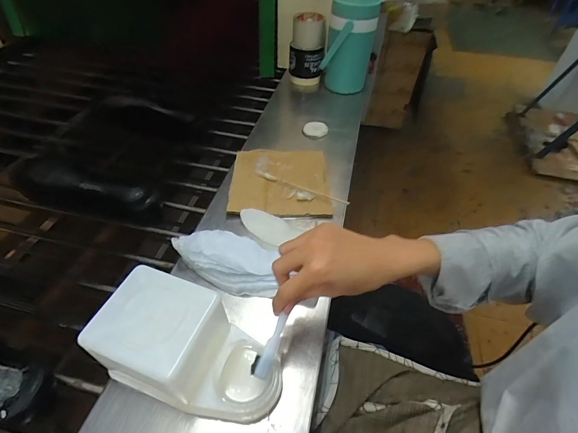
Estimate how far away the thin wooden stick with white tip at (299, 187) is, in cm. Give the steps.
Edge pixels: (256, 172), (347, 205)
Real size across the view: about 18.1 cm
Size in pixels = sqrt((347 - 256)^2 + (205 - 172)^2) = 97 px
Focal length: about 320 px
Distance from the camera = focal length * real size / size in pixels = 320 * 18.1 / 97 = 59.7 cm
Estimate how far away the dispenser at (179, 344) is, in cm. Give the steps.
Edge pixels: (98, 310), (280, 394)
Real size across the view: about 21.6 cm
Size in pixels = sqrt((280 - 98)^2 + (394 - 310)^2) = 200 px
Distance from the camera = focal length * real size / size in pixels = 320 * 21.6 / 200 = 34.6 cm
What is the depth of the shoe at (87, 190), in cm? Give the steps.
Edge pixels: (12, 174), (161, 209)
Real size across the view: about 28.5 cm
Size in pixels = sqrt((161 - 12)^2 + (209 - 174)^2) = 153 px
Distance from the camera = focal length * real size / size in pixels = 320 * 28.5 / 153 = 59.6 cm
